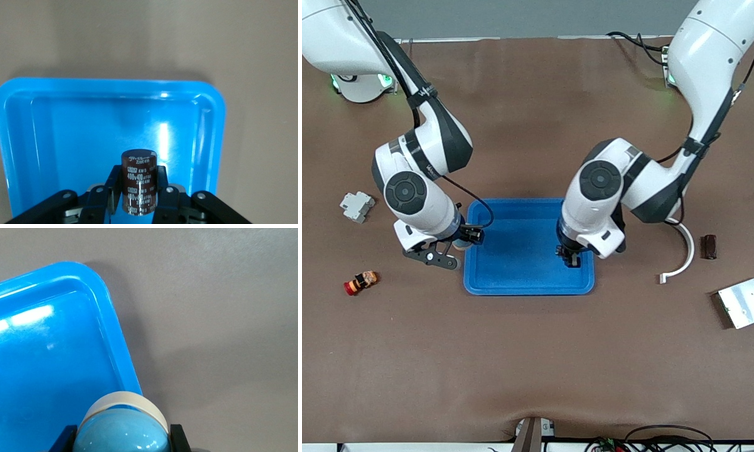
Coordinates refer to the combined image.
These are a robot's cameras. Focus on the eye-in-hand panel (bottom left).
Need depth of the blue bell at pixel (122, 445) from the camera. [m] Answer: 0.120 metres
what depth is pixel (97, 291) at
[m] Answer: 0.196 metres
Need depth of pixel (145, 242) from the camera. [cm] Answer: 21.8 centimetres
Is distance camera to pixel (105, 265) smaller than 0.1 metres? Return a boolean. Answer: False
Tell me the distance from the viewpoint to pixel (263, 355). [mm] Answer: 241 millimetres
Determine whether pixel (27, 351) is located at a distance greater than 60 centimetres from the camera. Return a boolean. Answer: False
